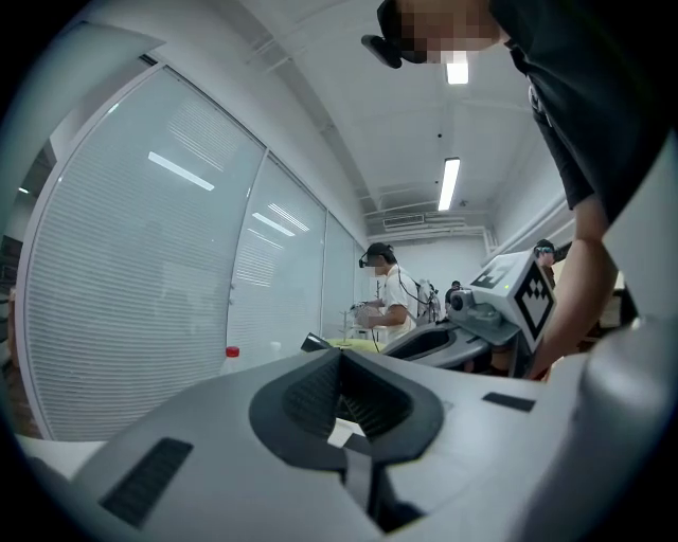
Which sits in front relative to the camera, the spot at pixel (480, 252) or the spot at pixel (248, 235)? the spot at pixel (248, 235)
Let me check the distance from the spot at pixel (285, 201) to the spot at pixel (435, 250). 3.59 m
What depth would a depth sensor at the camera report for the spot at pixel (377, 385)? 0.07 m
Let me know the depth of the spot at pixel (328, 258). 2.12 m
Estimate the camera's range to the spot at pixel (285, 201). 1.40 m
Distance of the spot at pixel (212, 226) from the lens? 0.80 m
